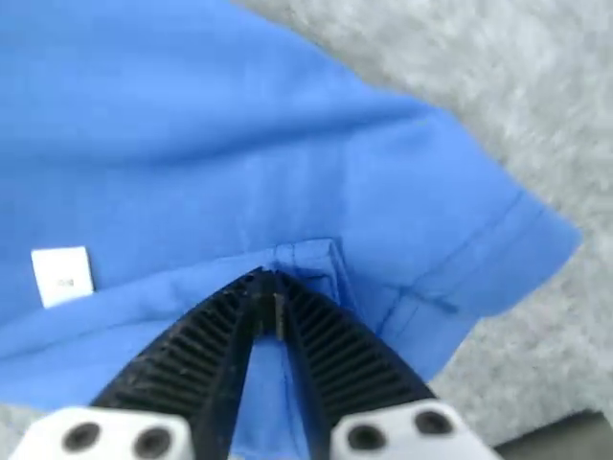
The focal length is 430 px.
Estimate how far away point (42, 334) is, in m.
0.147
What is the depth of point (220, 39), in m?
0.112
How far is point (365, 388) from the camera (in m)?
0.088
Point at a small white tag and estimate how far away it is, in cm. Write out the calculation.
Location: (62, 273)
Edge pixels: (36, 280), (89, 270)
Apparent size = sqrt((89 - 36)^2 + (280 - 270)^2) = 54 px
True size: about 1.8 cm
Distance = focal length * true size / apparent size = 430 * 1.8 / 54 = 14.3 cm
